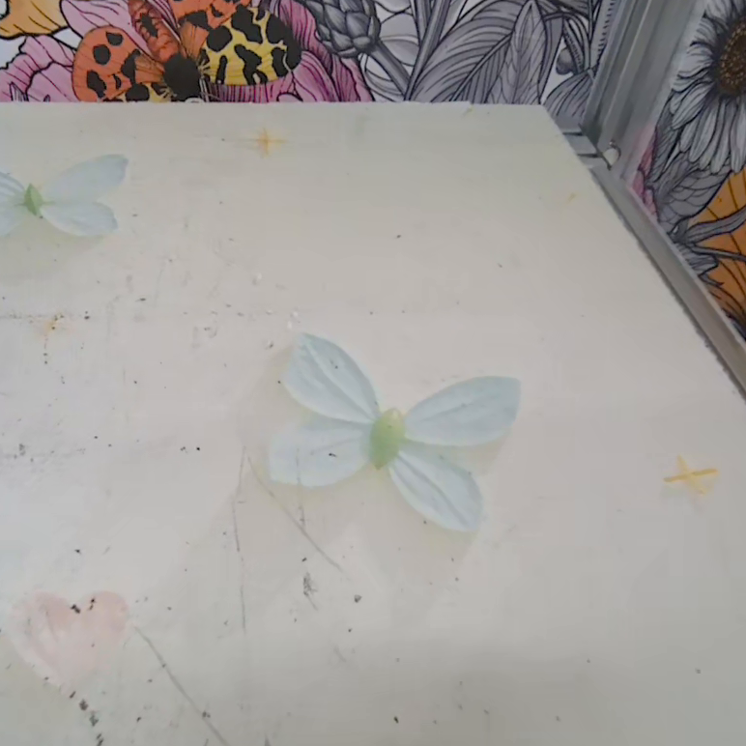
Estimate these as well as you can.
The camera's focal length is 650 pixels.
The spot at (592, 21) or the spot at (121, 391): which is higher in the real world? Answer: the spot at (592, 21)
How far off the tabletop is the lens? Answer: 19.7 cm
